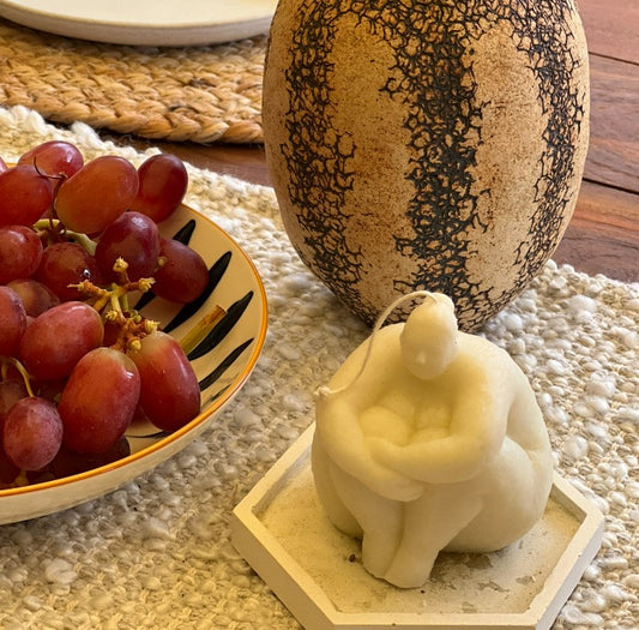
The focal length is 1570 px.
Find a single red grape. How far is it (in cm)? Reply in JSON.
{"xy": [98, 401], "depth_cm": 43.3}
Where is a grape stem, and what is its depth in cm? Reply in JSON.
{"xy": [120, 306], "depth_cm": 47.2}
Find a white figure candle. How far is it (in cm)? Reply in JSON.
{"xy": [429, 445], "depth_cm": 40.2}
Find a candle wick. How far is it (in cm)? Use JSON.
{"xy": [371, 339], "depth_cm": 42.3}
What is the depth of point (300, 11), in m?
0.480
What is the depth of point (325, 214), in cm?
49.6
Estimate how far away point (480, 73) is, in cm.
46.6
